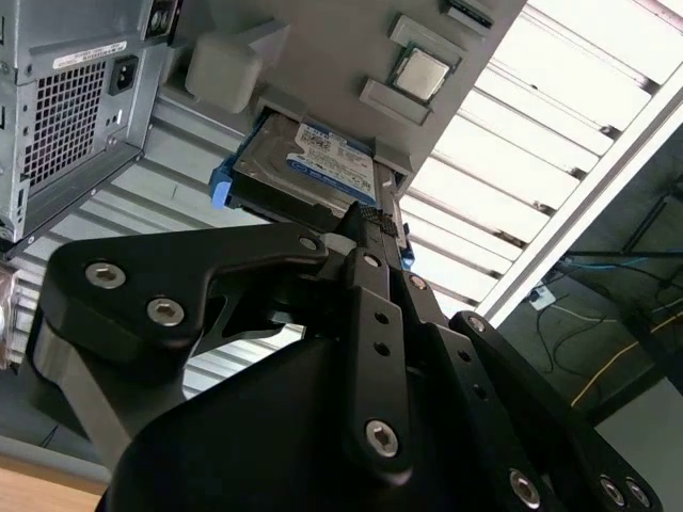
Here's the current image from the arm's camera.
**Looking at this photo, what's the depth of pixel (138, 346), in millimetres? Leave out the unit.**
66

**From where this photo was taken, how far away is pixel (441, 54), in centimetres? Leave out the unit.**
30.5

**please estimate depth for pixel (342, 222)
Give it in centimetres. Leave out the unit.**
16.7

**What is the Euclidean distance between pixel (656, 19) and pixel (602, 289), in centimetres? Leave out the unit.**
129.8

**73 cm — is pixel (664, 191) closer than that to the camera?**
No.

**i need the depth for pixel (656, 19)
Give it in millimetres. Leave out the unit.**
303

